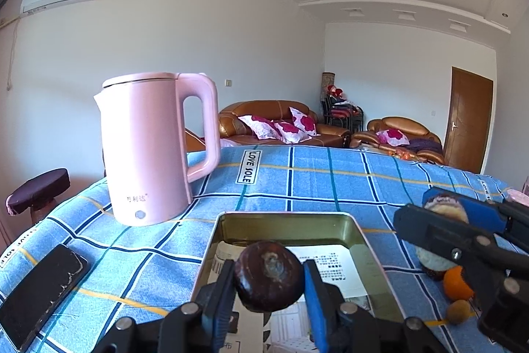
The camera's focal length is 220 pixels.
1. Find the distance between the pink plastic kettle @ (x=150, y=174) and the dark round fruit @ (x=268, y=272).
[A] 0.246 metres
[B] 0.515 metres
A
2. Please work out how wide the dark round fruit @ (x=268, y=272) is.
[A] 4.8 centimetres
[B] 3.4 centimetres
B
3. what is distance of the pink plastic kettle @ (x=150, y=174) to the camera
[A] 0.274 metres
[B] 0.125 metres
A
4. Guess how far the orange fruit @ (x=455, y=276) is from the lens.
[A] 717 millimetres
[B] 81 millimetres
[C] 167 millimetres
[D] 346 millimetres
C
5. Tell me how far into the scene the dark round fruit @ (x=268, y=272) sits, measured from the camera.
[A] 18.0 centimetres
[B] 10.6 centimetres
B
